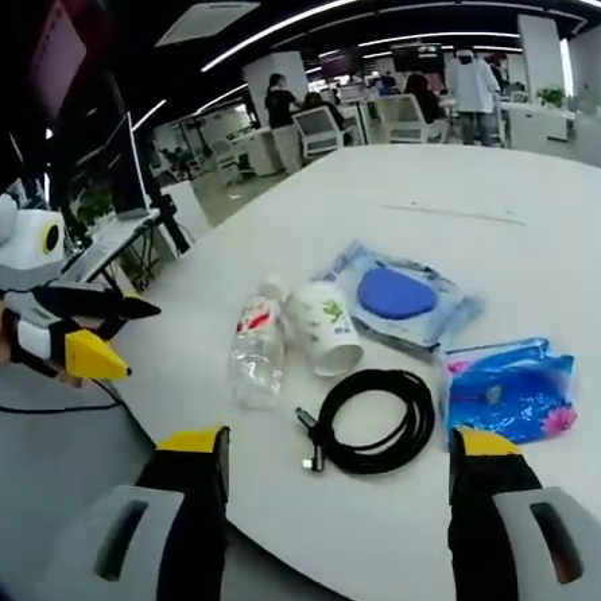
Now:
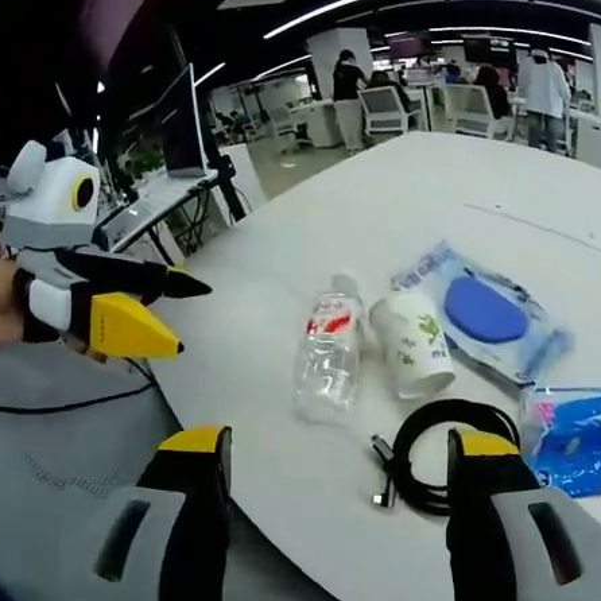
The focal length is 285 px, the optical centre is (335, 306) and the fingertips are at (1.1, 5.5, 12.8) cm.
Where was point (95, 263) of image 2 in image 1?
[65, 295]
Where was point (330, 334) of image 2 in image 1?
[253, 330]
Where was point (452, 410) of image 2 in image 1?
[368, 380]
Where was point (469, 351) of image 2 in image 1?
[378, 328]
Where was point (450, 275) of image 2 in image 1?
[363, 269]
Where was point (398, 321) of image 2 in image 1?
[304, 308]
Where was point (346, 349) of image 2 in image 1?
[266, 340]
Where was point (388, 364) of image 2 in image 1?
[304, 348]
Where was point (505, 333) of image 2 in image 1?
[414, 308]
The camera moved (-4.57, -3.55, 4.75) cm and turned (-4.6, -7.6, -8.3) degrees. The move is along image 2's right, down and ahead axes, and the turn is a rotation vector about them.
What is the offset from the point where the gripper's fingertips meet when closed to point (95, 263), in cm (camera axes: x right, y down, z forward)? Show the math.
Same point in image 1: (65, 295)
Lens distortion: too large to triangulate
Depth ≈ 16.3 cm
Right of the camera ≈ -19.1 cm
Down from the camera ≈ -3.4 cm
From the fingertips = (right, down, depth) − fingertips = (-19.1, -3.4, 16.3) − (1.1, 5.5, 12.8) = (-20.2, -8.9, 3.5) cm
Between the fingers? no
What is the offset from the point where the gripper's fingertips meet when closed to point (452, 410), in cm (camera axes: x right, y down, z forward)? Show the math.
Same point in image 1: (368, 380)
Lens distortion: too large to triangulate
Depth ≈ 22.5 cm
Right of the camera ≈ 10.3 cm
Down from the camera ≈ 9.2 cm
From the fingertips = (right, down, depth) − fingertips = (10.3, 9.2, 22.5) − (1.1, 5.5, 12.8) = (9.2, 3.7, 9.7) cm
Between the fingers? no
